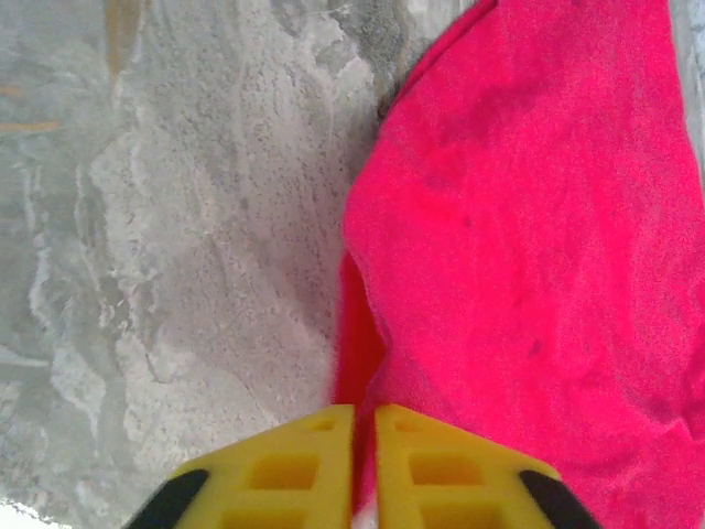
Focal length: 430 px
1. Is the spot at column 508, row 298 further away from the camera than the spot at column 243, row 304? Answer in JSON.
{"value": true}
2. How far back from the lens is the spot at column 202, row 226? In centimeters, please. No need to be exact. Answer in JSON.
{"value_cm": 16}
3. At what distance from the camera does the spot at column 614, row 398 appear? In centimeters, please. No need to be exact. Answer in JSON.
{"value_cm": 34}
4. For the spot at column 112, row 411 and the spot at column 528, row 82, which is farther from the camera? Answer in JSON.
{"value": "spot at column 528, row 82"}
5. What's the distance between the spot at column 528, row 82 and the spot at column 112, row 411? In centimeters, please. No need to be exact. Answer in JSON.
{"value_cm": 27}
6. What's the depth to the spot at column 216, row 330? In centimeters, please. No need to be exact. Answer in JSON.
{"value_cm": 17}
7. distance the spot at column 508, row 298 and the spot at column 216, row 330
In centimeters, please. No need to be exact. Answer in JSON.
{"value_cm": 18}
